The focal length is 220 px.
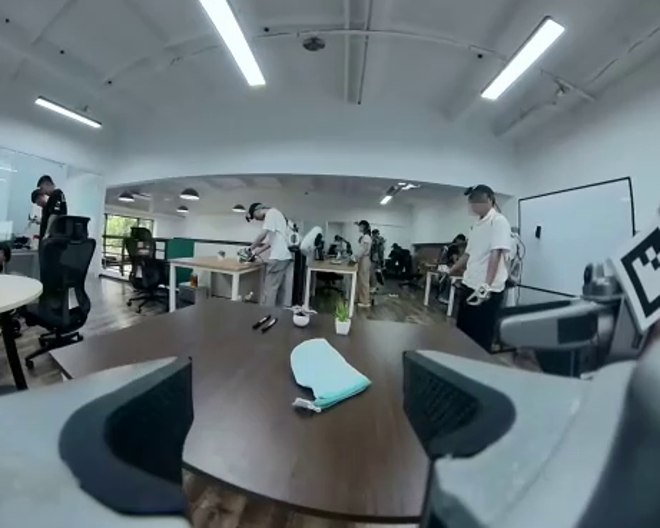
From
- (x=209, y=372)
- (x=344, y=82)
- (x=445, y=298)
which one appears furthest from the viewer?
(x=445, y=298)

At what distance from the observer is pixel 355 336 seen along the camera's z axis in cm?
76.2

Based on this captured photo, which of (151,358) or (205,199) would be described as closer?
(151,358)

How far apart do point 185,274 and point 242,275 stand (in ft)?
3.695

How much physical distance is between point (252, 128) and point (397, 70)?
221.6cm

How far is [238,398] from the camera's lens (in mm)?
370

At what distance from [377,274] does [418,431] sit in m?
4.017

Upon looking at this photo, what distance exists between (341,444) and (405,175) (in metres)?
3.148

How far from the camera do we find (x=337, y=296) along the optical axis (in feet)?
14.057

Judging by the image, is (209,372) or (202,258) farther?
(202,258)

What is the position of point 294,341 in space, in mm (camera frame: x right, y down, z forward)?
(-111, 251, 674)

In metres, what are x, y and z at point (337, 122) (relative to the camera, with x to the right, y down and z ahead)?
(0.153, -2.068, 2.798)

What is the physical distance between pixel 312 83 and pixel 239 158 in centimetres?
159.4

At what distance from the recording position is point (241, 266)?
2.292 meters

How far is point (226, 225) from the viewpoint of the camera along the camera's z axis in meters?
4.557

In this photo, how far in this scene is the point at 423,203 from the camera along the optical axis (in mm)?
5039

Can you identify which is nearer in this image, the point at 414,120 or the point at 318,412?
the point at 318,412

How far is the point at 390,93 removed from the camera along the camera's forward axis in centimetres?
256.9

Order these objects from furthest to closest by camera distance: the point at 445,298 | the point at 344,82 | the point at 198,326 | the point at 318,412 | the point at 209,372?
the point at 445,298, the point at 344,82, the point at 198,326, the point at 209,372, the point at 318,412

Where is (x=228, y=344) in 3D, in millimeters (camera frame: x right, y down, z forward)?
(-298, 246, 586)

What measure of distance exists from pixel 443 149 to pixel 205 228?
5034mm

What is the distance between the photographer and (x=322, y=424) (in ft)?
1.120

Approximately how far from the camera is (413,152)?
9.240 ft
